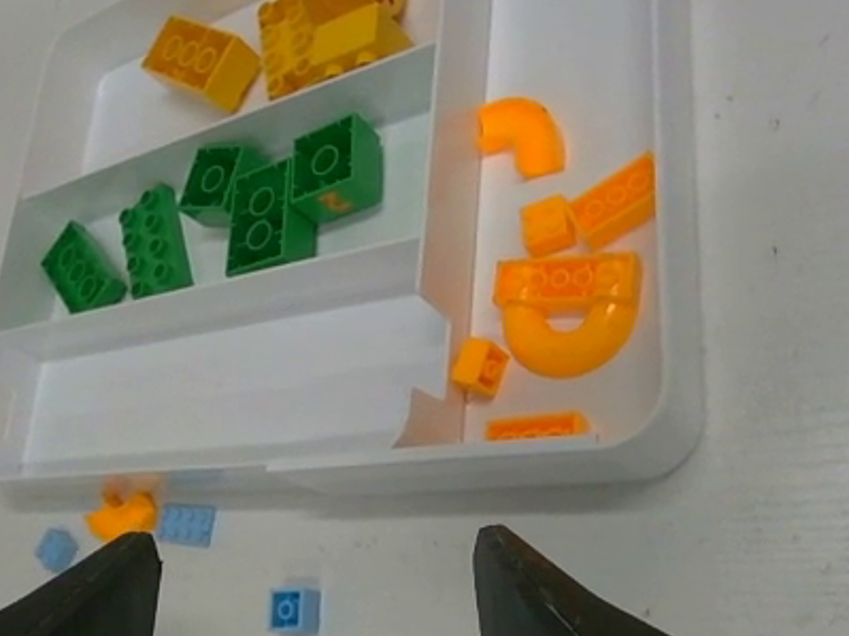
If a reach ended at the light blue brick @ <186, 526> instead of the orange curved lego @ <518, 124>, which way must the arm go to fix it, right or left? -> right
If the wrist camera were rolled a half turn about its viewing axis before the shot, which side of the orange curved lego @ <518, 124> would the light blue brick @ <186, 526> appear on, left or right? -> right
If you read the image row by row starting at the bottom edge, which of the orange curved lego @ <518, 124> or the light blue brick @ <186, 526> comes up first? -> the light blue brick
